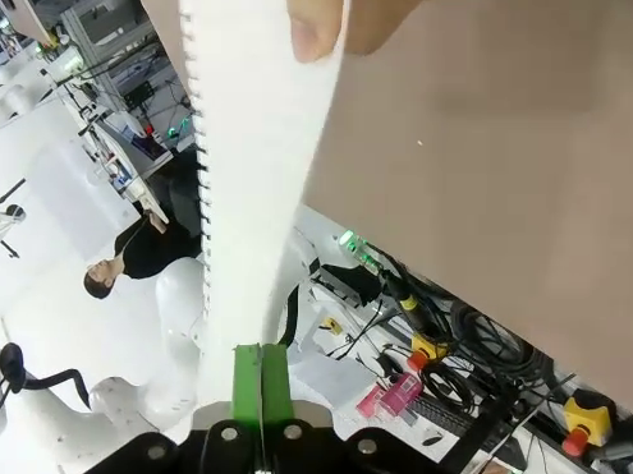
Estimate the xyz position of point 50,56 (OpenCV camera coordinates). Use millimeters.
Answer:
(-1280, -899, 1887)

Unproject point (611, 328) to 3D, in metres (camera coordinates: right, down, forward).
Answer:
(0.255, 0.075, 0.338)

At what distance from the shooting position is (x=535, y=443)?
2.693ft

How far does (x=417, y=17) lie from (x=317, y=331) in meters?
1.103

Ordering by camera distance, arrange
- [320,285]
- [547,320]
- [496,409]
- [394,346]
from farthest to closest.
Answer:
[320,285], [394,346], [496,409], [547,320]

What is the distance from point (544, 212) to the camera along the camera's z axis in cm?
32.8

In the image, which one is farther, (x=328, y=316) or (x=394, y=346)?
(x=328, y=316)

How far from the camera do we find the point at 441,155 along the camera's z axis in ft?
1.246

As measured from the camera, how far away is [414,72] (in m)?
0.336

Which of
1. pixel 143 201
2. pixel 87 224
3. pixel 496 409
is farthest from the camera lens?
pixel 87 224

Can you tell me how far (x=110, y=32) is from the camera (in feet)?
6.467

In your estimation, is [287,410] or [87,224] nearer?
[287,410]

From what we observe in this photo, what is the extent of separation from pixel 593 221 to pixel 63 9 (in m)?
2.268

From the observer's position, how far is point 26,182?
7.803ft

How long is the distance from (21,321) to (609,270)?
3.090 meters

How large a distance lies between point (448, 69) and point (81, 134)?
268.3 centimetres

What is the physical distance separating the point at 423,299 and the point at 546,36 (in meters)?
0.681

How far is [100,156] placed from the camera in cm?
248.5

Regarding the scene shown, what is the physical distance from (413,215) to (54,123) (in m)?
2.634

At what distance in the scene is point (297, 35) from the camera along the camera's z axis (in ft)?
0.435

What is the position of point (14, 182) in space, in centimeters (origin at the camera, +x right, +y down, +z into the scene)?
(-179.2, -35.4, 235.5)

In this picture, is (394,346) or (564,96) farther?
(394,346)

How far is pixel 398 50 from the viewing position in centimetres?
33.1
